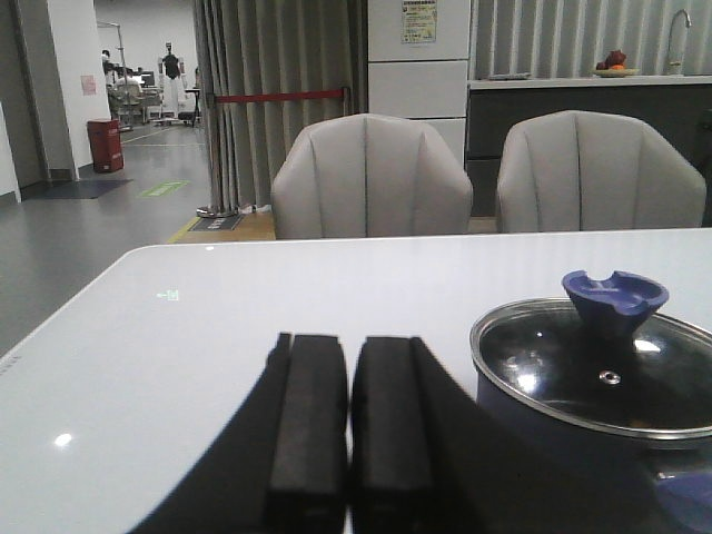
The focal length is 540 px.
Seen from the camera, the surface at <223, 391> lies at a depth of 49 centimetres.
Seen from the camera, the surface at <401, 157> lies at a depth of 135 centimetres.
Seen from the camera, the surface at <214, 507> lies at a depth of 6 centimetres.
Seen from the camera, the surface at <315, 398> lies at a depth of 9 centimetres.
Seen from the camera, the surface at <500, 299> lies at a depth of 67 centimetres.
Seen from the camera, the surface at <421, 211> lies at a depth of 133 centimetres.
